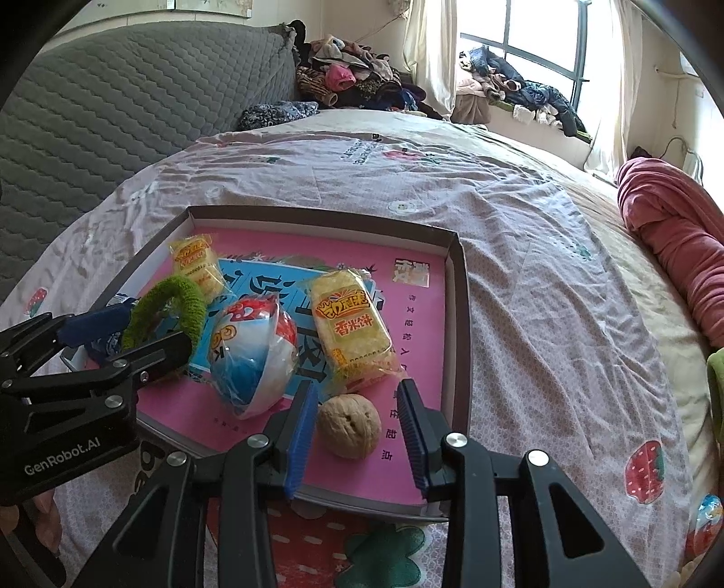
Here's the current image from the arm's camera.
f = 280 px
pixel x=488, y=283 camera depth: 23 cm.
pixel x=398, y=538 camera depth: 11 cm.
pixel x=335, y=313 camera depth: 17 cm.
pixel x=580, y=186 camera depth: 61 cm.
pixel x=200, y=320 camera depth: 16 cm.
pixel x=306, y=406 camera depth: 10 cm.
